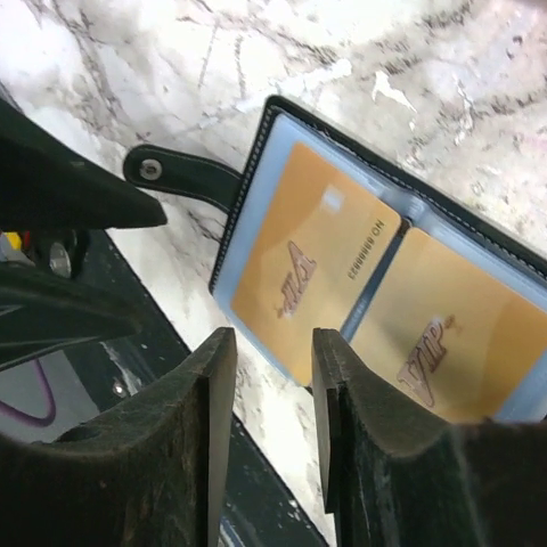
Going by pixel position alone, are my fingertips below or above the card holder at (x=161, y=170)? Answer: below
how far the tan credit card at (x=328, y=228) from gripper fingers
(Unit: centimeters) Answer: 5.3
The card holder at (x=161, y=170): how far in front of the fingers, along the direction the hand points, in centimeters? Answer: 9.7
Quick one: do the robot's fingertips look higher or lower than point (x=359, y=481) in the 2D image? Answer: higher
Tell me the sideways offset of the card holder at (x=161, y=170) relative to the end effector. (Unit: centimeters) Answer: 5.3 to the left
